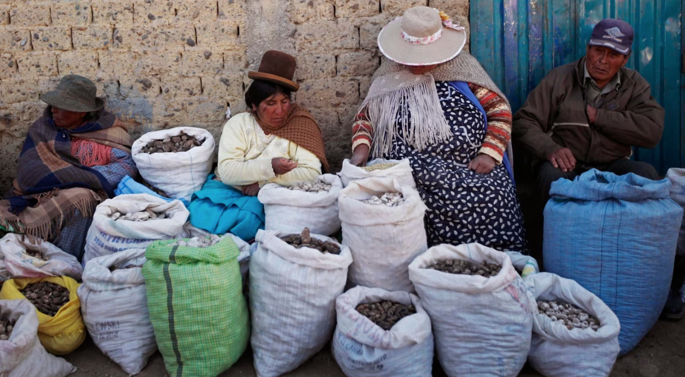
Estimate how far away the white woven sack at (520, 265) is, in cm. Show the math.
Edge pixels: (508, 250), (525, 277)
True size ~ 16.3 cm
Apparent size = sqrt((525 - 508)**2 + (277 - 250)**2) = 32 px
Focal length ~ 620 px
Distance = focal length * true size / apparent size = 620 * 16.3 / 32 = 315.8 cm
